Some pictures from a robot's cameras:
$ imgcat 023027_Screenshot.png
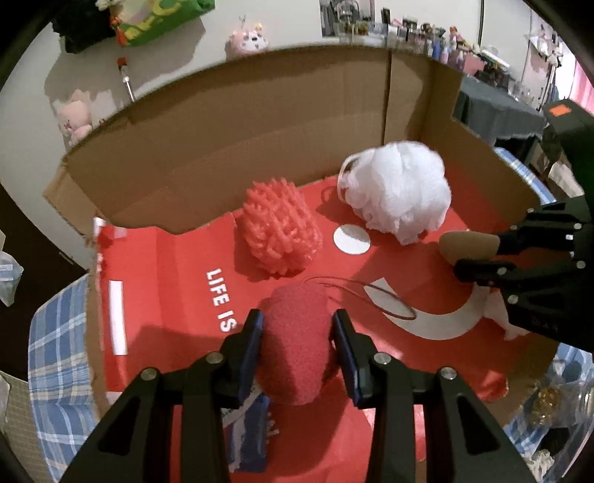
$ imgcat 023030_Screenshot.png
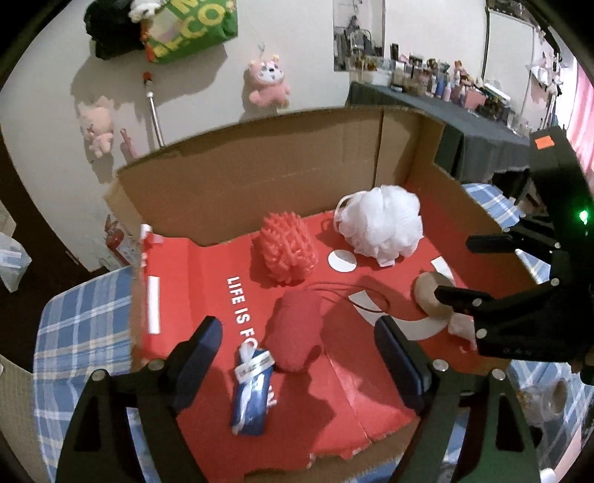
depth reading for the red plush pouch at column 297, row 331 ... 172 mm
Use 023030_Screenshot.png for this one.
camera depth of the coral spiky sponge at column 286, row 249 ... 193 mm
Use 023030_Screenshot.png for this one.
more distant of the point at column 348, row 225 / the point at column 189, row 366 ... The point at column 348, row 225
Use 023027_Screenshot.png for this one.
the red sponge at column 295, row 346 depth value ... 97 mm
